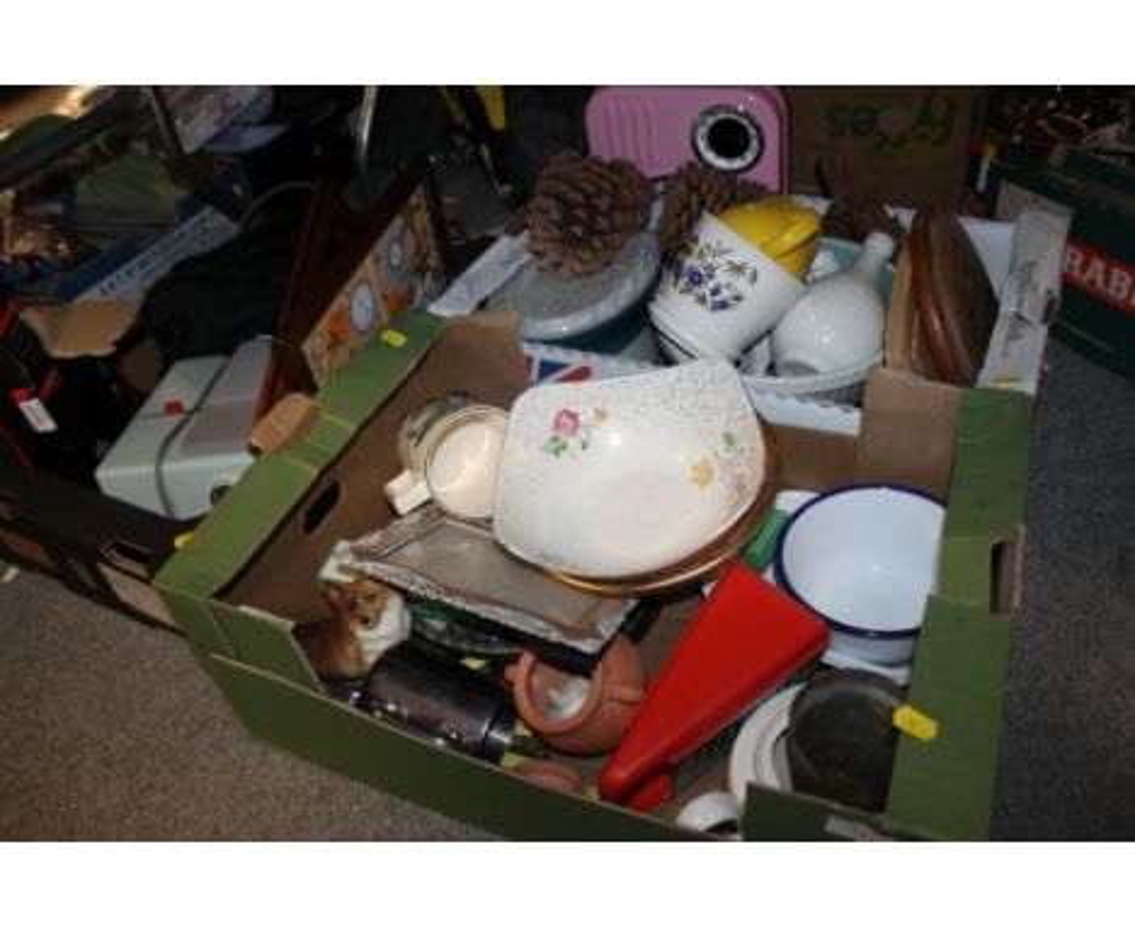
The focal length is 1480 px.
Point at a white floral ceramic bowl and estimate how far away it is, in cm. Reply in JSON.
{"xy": [626, 469], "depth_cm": 104.2}
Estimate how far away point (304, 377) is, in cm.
123.2
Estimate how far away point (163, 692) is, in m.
1.40
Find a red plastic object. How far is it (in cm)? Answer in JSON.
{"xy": [711, 680], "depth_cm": 105.2}
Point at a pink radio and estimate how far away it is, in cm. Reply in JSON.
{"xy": [694, 129], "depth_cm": 143.7}
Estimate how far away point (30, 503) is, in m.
1.35
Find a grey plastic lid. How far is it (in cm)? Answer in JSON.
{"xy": [578, 294], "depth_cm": 130.3}
